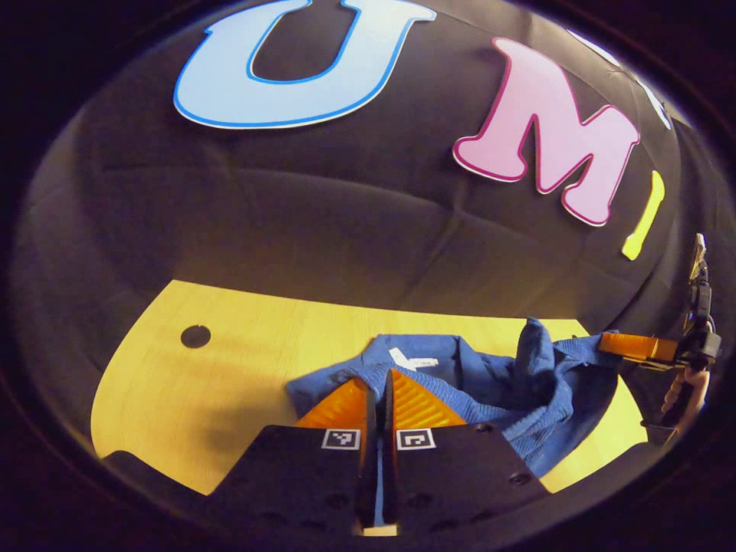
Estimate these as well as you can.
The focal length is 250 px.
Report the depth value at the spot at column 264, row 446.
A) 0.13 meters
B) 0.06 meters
B
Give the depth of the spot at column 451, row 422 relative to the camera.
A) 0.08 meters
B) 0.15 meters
A
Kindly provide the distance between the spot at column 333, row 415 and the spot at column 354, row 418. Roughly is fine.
0.01 meters
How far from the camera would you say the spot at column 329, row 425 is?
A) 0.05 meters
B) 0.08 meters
B
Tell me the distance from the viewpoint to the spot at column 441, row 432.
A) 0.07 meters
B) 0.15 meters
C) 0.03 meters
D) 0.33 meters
A
